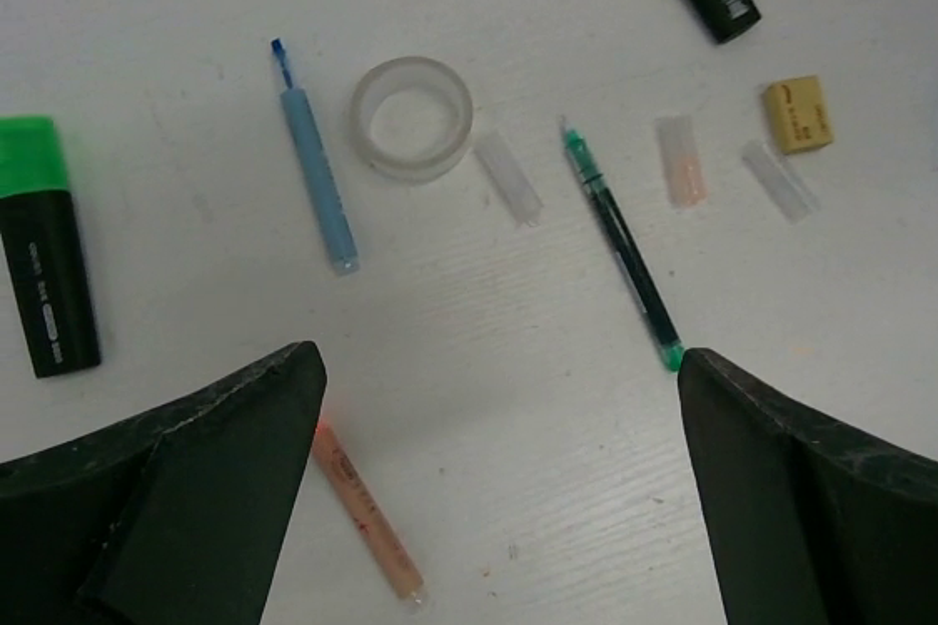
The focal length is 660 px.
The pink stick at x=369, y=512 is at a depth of 26.5 cm.
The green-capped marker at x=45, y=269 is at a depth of 25.7 cm.
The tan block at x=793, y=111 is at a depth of 29.6 cm.
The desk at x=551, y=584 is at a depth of 27.6 cm.
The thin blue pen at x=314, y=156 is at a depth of 27.7 cm.
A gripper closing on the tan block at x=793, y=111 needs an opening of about 2.5 cm.
